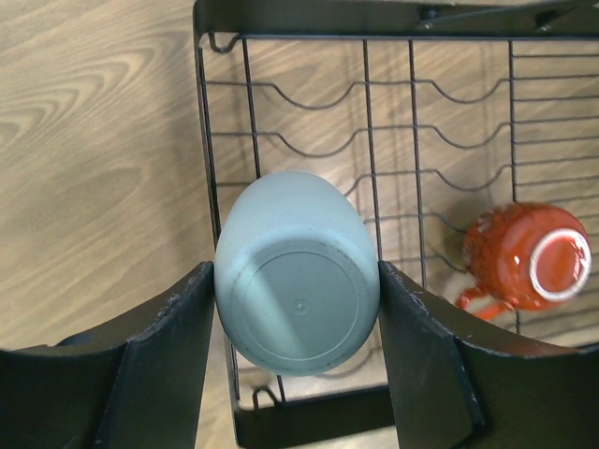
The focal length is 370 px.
camera to the mint-green cup at pixel (298, 271) distance pls
Report lengths in centimeters.
Approximately 11.4cm.
camera to the dish rack at pixel (374, 17) distance pls
Report lengths in centimeters.
Approximately 25.1cm.
camera to the orange mug at pixel (524, 257) distance pls
Report lengths in centimeters.
Approximately 24.9cm.
camera to the point at (375, 271) distance pls
Report lengths in centimeters.
Approximately 12.2cm.
